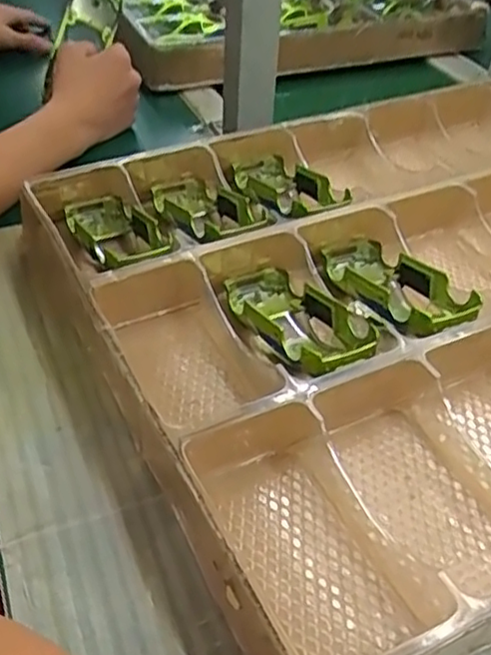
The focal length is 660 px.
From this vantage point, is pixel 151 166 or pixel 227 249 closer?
pixel 227 249

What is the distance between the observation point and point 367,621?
0.321m

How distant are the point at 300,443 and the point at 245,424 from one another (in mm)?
51

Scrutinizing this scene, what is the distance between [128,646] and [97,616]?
0.023 m

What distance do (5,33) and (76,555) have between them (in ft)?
2.381

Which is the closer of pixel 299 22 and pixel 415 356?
pixel 415 356

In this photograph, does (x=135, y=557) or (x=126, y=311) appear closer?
(x=135, y=557)

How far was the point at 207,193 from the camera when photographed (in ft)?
1.971

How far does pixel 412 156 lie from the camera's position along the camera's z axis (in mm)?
696

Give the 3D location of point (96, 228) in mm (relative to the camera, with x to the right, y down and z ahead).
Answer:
(-128, -83, 571)

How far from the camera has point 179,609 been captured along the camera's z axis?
329 millimetres

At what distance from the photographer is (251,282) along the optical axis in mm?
506

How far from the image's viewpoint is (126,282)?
461 mm

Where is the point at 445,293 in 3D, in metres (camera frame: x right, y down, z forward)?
(0.141, -0.023, 0.484)

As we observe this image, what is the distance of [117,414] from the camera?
433 mm

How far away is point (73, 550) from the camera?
35.0 cm

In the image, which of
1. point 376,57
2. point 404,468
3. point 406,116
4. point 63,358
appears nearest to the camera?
point 404,468

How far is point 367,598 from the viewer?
13.06 inches

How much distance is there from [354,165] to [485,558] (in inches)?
17.02

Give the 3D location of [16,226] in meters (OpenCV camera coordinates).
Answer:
(-0.202, -0.088, 0.586)

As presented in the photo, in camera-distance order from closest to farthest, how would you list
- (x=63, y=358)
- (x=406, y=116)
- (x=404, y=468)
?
1. (x=404, y=468)
2. (x=63, y=358)
3. (x=406, y=116)

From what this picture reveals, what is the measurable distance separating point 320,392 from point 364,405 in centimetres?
4.4

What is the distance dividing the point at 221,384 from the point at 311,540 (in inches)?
5.14
